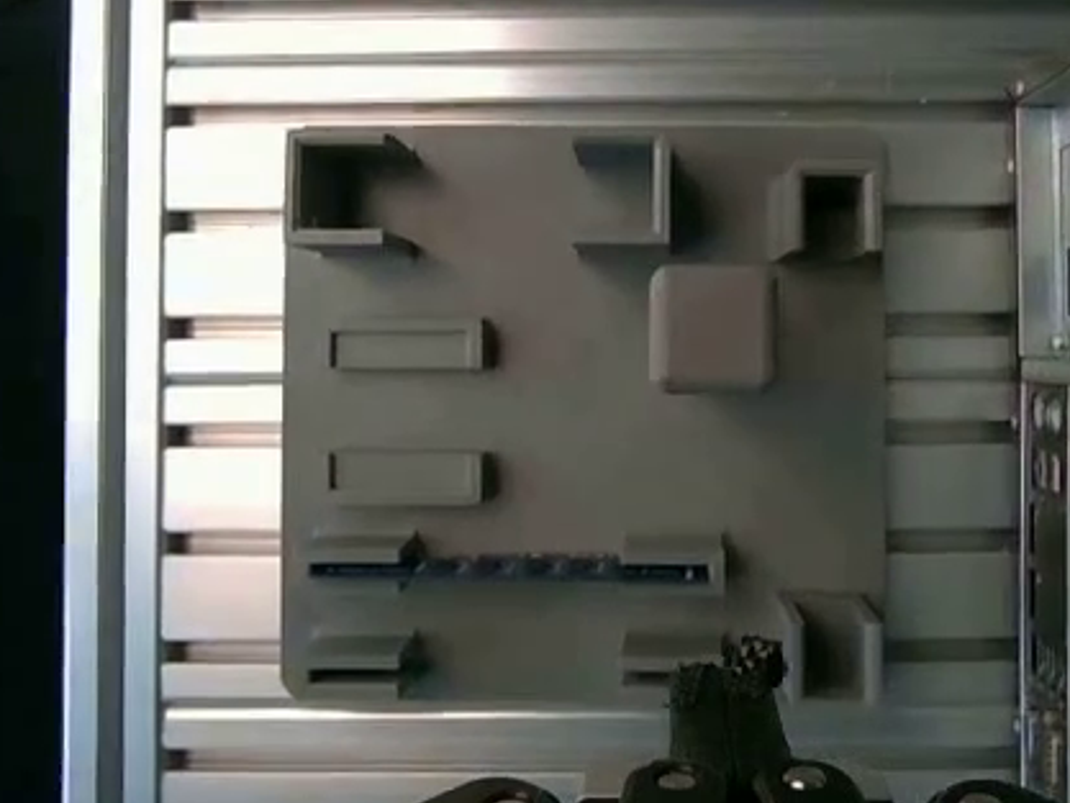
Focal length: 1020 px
Measured across, the slotted grey bracket block at pixel 822,201 comes to 1.4 inches.
distance from the slotted grey bracket block at pixel 822,201 to the grey fixture plate at pixel 542,491 is roughly 5.6 inches
In this image, the depth of the slotted grey bracket block at pixel 822,201 is roughly 13.9 inches.
The picture puts the grey fixture plate at pixel 542,491 at a depth of 14.4 inches.
